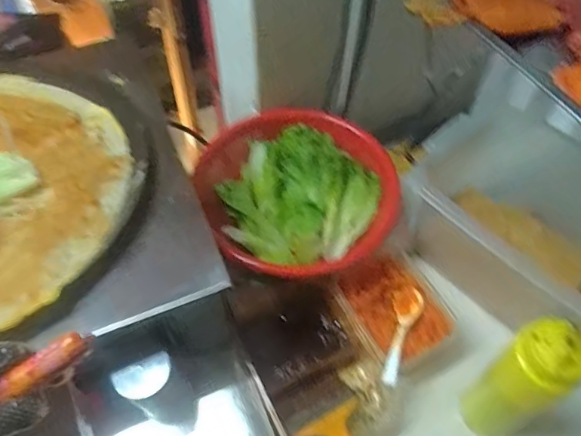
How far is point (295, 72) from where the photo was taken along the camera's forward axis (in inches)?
31.43

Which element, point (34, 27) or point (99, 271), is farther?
point (34, 27)

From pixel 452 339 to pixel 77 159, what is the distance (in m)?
0.518

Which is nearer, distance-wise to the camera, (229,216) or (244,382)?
(244,382)

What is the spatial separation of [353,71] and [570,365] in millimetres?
505

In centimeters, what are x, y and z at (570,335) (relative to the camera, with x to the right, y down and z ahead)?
(24.9, 10.4, 44.8)

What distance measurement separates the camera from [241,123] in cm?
77.1

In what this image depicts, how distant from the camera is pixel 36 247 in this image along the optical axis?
512 millimetres

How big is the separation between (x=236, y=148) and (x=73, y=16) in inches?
28.80

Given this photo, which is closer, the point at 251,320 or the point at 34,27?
the point at 251,320

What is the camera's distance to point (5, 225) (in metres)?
0.528

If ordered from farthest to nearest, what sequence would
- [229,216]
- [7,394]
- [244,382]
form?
1. [229,216]
2. [244,382]
3. [7,394]

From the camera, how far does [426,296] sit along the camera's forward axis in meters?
0.677

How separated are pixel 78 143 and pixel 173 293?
8.84 inches

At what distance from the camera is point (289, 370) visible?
25.14 inches

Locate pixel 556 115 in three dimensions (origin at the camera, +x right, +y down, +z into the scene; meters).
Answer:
(0.468, -0.180, 0.890)

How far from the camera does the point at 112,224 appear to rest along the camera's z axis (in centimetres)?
54.2

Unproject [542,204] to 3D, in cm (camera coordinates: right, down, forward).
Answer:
(37.8, -2.0, 75.8)

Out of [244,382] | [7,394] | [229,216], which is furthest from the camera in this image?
[229,216]

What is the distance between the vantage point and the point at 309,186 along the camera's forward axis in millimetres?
754

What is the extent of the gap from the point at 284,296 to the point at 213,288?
17.9cm

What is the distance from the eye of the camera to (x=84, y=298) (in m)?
0.514

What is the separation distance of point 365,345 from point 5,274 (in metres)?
0.427
